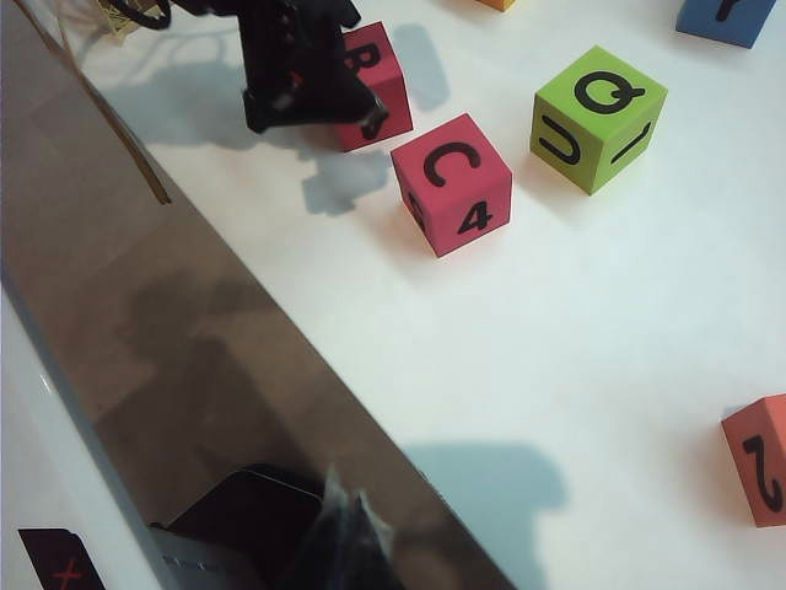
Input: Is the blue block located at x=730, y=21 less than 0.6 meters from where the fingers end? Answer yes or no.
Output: Yes.
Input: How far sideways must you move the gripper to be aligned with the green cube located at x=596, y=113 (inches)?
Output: 4.4 inches right.
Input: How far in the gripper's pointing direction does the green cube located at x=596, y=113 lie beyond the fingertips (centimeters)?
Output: About 25.4 centimeters.
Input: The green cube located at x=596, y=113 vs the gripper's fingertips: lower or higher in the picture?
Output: Higher.
